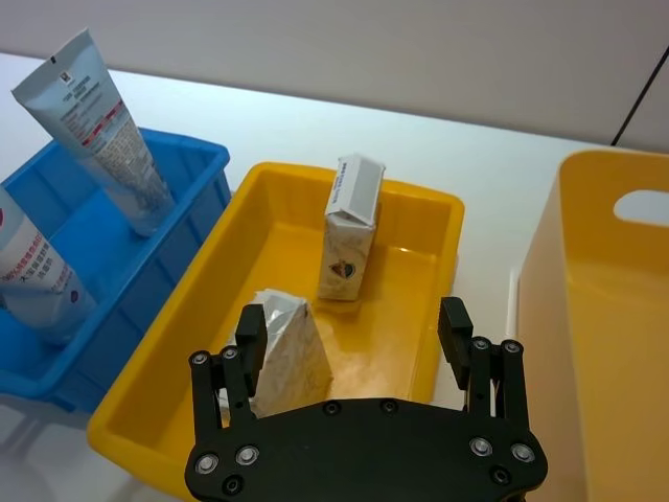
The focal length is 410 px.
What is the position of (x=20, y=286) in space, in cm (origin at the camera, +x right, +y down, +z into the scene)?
(-20.8, 2.3, 26.8)

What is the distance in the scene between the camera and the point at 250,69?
52.7cm

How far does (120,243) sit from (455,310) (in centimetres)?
34.4

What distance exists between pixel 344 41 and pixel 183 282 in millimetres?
333

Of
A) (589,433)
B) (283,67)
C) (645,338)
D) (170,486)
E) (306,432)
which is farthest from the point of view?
(283,67)

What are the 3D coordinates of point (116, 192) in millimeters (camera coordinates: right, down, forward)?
(-185, -49, 344)

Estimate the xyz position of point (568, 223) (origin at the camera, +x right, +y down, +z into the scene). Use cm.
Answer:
(18.5, -2.2, 32.6)

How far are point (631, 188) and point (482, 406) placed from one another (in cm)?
24.7

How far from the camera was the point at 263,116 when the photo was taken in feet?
1.66

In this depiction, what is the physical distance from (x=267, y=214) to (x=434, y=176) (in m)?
0.18

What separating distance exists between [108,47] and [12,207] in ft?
1.35

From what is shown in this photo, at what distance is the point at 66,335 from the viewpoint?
0.32 m

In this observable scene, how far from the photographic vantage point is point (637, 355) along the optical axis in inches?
12.33

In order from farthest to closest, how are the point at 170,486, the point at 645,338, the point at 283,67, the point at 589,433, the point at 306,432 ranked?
the point at 283,67 > the point at 645,338 > the point at 589,433 > the point at 170,486 > the point at 306,432

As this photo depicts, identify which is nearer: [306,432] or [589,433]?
[306,432]

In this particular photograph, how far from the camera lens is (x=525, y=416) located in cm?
13.3

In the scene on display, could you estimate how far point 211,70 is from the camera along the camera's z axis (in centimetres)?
54.6

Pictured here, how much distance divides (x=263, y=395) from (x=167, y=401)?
4.40 inches

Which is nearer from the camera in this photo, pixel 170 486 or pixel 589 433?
pixel 170 486

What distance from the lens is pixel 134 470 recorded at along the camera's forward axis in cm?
21.3

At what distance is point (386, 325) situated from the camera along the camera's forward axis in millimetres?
334

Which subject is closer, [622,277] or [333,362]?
[333,362]

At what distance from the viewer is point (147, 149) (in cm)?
35.4
